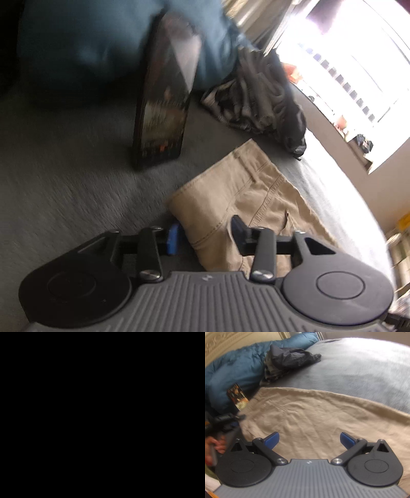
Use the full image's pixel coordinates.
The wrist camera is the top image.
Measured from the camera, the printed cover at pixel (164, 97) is 162mm away.
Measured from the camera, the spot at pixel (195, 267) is 145mm away.
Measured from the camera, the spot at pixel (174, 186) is 190mm away.
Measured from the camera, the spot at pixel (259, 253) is 74mm away.
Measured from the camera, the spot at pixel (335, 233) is 335mm away.
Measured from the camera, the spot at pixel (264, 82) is 322mm away.
